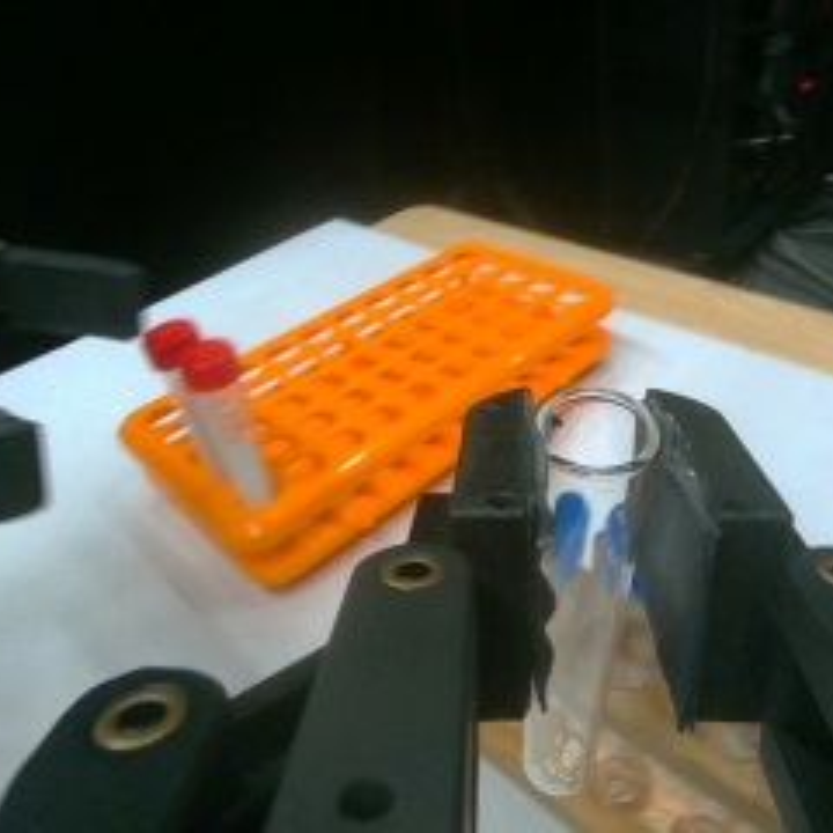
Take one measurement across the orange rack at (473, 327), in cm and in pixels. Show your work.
Actual size ≈ 24.2 cm
Edges: (184, 510), (604, 288)
Size in pixels = √((604 − 184)² + (510 − 288)²) = 475 px
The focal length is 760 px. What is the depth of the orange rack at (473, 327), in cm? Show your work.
Distance from the camera = focal length × actual size / size in pixels = 760 × 24.2 / 475 = 38.7 cm
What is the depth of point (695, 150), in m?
1.506
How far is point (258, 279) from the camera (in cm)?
58.7
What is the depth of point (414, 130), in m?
1.644
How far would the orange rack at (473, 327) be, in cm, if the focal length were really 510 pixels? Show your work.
Distance from the camera = focal length × actual size / size in pixels = 510 × 24.2 / 475 = 26.0 cm
